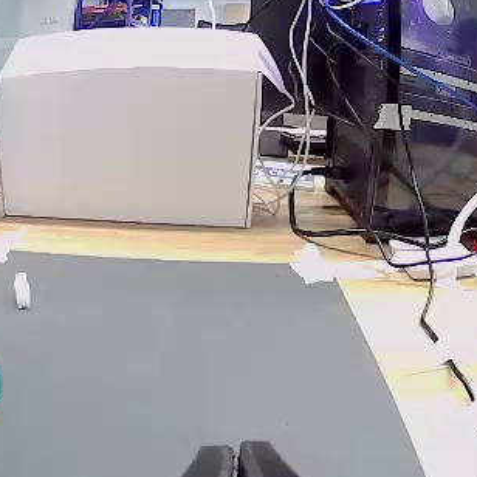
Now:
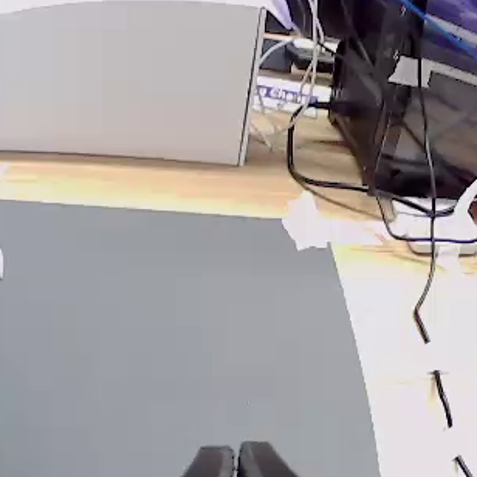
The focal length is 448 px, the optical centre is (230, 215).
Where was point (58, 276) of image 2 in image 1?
[83, 307]
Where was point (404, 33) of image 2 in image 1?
[384, 81]
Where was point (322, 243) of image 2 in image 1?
[329, 278]
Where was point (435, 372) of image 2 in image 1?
[450, 361]
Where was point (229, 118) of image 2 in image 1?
[234, 180]
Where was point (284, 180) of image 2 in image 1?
[288, 237]
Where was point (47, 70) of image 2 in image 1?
[66, 135]
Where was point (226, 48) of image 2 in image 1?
[229, 113]
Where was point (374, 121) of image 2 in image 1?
[365, 172]
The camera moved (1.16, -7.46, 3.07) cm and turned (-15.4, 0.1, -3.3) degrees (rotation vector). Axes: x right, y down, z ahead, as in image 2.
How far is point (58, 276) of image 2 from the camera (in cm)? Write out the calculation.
In image 1: (83, 307)
Lens distortion: too large to triangulate
Estimated depth ≈ 33.4 cm
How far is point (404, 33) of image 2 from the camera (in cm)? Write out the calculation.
In image 1: (384, 81)
Lens distortion: too large to triangulate
Estimated depth ≈ 37.2 cm
